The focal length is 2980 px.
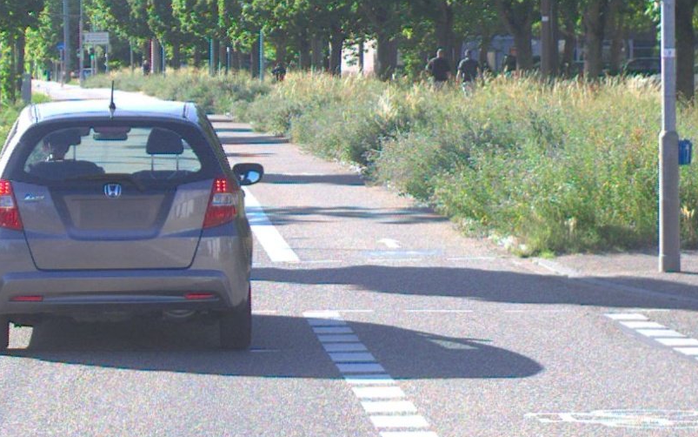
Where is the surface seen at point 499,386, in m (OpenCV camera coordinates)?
(0.79, 0.88, 15.81)

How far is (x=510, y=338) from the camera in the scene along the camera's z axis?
62.3 ft

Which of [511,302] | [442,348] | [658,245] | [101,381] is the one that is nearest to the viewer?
[101,381]

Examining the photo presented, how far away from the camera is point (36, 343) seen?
61.2ft

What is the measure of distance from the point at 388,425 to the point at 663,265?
11081 mm

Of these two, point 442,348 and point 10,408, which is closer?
point 10,408

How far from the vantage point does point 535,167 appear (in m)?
28.5

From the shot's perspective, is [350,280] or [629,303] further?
[350,280]

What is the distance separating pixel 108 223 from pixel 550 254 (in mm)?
9851

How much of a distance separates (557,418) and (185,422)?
5.83ft

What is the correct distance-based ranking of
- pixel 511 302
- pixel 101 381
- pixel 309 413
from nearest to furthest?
1. pixel 309 413
2. pixel 101 381
3. pixel 511 302

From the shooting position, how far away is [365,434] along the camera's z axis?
13619 millimetres

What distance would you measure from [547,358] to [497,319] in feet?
9.81

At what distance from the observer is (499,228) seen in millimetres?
29645

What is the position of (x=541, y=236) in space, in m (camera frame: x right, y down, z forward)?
(1.74, 0.16, 27.02)

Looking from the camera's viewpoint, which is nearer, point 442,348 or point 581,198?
point 442,348

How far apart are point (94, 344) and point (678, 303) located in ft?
17.3

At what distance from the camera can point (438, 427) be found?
13.9 meters

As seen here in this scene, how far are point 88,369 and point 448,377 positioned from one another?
2.11 m

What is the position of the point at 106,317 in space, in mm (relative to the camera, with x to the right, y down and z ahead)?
(-1397, 564, 17123)

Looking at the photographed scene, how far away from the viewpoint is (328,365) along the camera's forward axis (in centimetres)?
1720

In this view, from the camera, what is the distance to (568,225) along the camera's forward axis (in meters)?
26.7

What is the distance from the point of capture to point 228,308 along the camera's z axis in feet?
55.6
